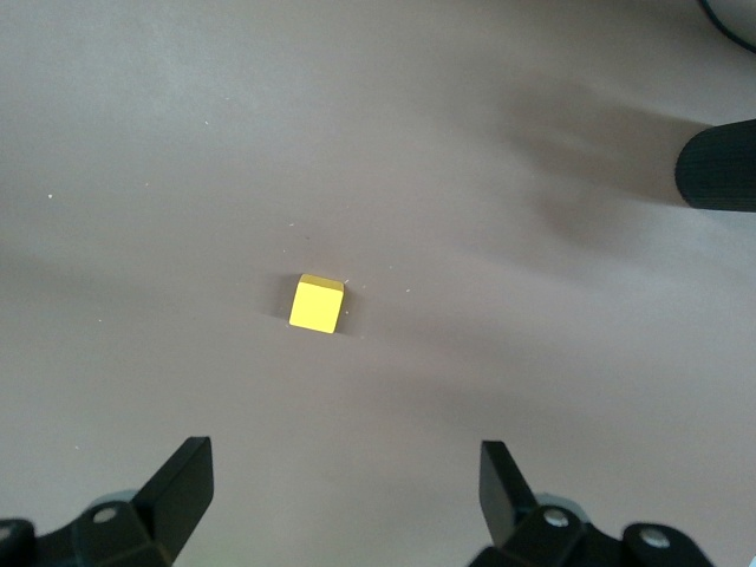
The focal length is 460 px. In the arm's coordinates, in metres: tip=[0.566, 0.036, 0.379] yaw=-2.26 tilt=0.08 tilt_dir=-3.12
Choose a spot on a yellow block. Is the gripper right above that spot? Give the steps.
Yellow block: pixel (319, 295)
Going straight down, the gripper lands at: (350, 278)
Offset right in the image ≈ -0.034 m
Offset up in the image ≈ -0.010 m
Image right, in the arm's axes = (cos(yaw), sin(yaw)) = (cos(-2.26), sin(-2.26)) = (-0.636, -0.772)
Image up, in the arm's axes = (-sin(yaw), cos(yaw)) = (0.772, -0.636)
Move = offset right * image right + offset up * image up = -0.034 * (-0.636, -0.772) + (-0.010) * (0.772, -0.636) = (0.014, 0.033) m
Target = tip + move = (0.566, 0.036) + (0.014, 0.033) = (0.580, 0.069) m
Length of the move = sqrt(0.014^2 + 0.033^2) = 0.036 m
Lined up (within 0.02 m)? 0.036 >= 0.02, so no
